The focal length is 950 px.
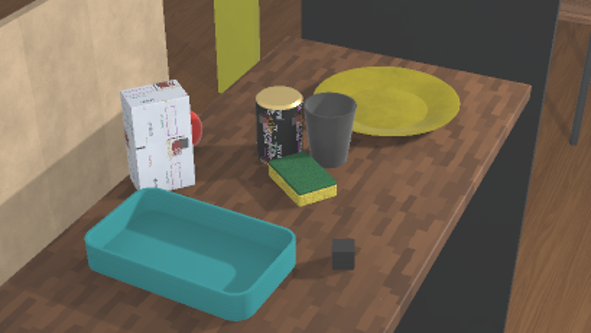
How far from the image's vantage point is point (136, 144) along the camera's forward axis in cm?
139.7

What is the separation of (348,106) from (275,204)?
20.9cm

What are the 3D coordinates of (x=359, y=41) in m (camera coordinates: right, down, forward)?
(0.132, -0.259, 1.980)

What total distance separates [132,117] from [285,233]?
0.929ft

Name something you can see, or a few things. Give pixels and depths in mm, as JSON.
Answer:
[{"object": "can", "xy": [278, 122], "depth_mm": 1475}, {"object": "cube", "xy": [343, 254], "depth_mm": 1283}, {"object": "box", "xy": [158, 135], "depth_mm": 1405}, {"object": "cup", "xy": [330, 131], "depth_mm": 1471}]

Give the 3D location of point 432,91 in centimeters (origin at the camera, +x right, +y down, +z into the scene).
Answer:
(24.7, -13.4, 171.3)

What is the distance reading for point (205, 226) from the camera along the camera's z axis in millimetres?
1378

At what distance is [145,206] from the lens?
1403 mm

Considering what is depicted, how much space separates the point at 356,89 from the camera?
1734 millimetres

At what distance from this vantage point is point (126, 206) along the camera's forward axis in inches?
53.70

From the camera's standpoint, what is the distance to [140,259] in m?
1.311

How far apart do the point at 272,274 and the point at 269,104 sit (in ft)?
1.074

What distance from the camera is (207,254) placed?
52.08 inches

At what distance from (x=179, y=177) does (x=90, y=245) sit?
0.749 feet

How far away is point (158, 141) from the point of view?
1.410m
